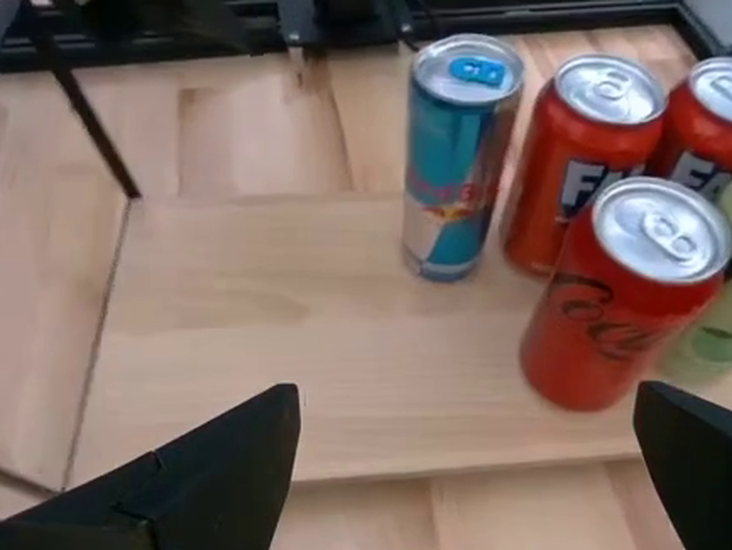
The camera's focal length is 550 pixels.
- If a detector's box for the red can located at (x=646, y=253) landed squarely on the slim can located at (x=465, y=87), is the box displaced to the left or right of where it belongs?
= left
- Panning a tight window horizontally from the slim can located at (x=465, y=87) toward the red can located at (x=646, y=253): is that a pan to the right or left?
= right
